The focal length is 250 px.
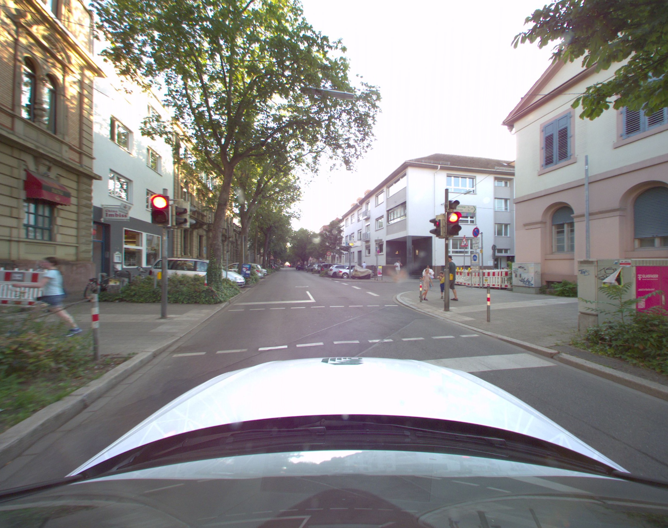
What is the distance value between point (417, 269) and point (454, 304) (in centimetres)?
1773

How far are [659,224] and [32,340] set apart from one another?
1509cm

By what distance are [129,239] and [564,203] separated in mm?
24569

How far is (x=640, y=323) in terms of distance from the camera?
12.3 ft

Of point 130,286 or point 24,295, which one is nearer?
point 24,295

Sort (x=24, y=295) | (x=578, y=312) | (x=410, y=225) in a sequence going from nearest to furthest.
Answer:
1. (x=24, y=295)
2. (x=578, y=312)
3. (x=410, y=225)

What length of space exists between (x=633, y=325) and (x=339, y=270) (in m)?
22.7

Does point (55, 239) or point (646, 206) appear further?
point (55, 239)

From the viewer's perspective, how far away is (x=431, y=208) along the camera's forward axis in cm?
2386

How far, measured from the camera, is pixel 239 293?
1196 cm

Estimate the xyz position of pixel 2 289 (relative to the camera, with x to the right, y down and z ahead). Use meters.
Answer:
(-9.64, 0.77, 7.17)

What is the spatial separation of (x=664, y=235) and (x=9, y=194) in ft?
68.7

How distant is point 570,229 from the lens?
1076 centimetres

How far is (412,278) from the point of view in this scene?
23.4 meters

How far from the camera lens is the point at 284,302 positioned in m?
9.58

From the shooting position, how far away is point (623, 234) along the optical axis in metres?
8.77

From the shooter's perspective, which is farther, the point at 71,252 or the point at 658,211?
the point at 71,252

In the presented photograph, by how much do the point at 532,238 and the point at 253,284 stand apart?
52.2 feet

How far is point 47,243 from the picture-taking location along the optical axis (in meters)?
9.13

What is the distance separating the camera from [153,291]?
28.7 ft

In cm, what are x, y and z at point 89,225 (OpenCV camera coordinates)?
(-1102, -160, 1103)

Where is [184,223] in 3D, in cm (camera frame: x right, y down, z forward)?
(-426, -106, 692)

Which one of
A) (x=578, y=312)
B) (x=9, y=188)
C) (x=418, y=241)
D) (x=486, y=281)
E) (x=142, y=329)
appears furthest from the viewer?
(x=418, y=241)
